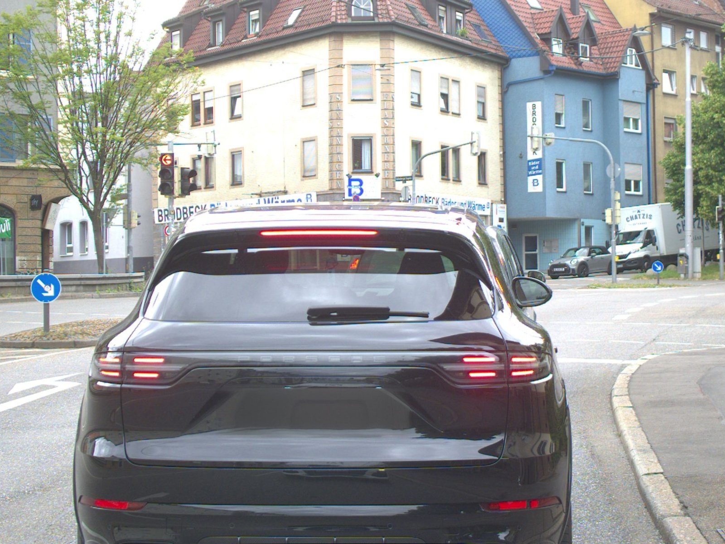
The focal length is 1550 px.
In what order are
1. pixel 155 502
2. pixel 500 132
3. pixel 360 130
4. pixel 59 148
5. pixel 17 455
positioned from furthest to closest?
pixel 500 132
pixel 360 130
pixel 59 148
pixel 17 455
pixel 155 502

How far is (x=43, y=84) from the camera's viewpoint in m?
57.4

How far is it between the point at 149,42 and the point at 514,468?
4469cm

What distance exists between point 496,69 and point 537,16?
4.09m

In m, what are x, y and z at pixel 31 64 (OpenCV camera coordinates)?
(-11.09, -6.92, 52.04)

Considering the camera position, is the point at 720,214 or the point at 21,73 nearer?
the point at 21,73

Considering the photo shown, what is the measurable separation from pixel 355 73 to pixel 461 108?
23.0 feet

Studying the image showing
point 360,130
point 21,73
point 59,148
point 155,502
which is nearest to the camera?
point 155,502

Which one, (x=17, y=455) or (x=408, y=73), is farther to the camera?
(x=408, y=73)

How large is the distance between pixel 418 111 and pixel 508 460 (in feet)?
214

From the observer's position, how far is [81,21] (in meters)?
52.7

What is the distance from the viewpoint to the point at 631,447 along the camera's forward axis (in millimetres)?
11135

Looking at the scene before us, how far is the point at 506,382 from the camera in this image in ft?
18.6

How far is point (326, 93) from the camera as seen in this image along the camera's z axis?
7031 cm

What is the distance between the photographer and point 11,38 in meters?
51.3

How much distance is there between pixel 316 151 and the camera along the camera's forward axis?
7079 centimetres

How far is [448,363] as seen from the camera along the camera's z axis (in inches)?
221

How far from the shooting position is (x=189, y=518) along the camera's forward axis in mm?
5545

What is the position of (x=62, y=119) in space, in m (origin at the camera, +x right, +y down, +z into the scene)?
(-11.18, -5.62, 57.77)

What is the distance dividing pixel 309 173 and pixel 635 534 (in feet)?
208

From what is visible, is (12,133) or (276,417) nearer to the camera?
(276,417)

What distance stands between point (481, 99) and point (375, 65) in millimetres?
8273

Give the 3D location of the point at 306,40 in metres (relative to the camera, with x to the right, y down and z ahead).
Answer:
(-2.54, -10.56, 71.15)
